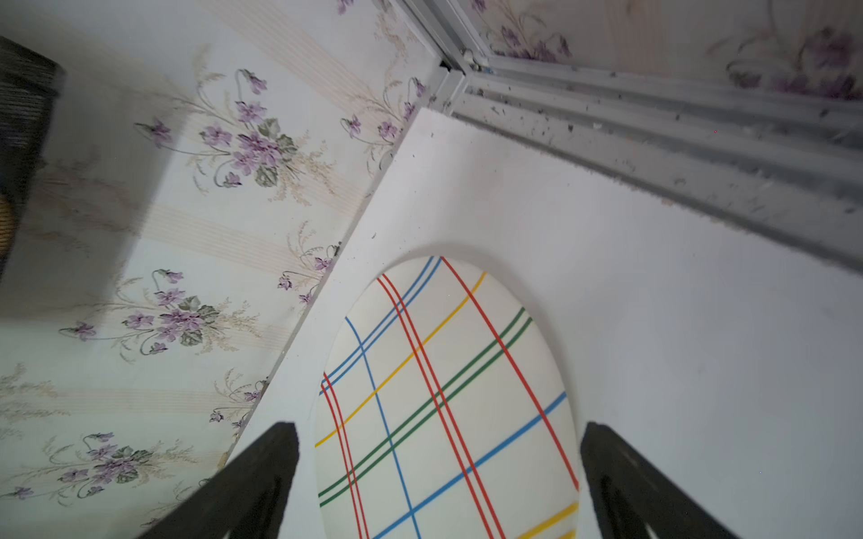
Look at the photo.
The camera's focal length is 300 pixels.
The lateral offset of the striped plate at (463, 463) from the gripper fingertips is 19 mm to the right.
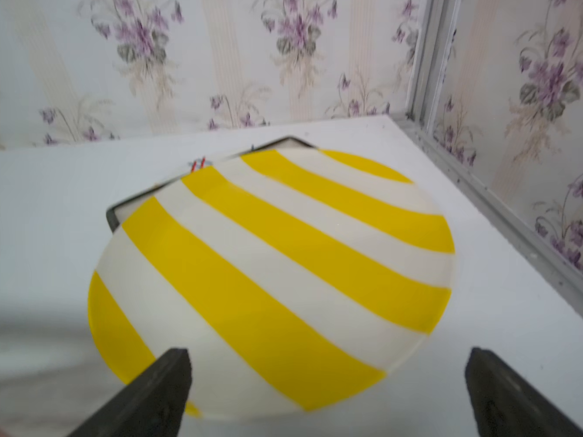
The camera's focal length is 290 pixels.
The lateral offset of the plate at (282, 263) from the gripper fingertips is 35 mm to the left.
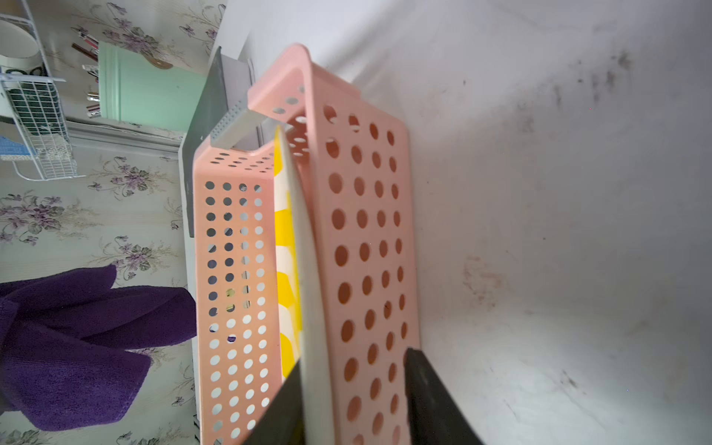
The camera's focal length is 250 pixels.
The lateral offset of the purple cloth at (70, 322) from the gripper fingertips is 292 mm to the left.
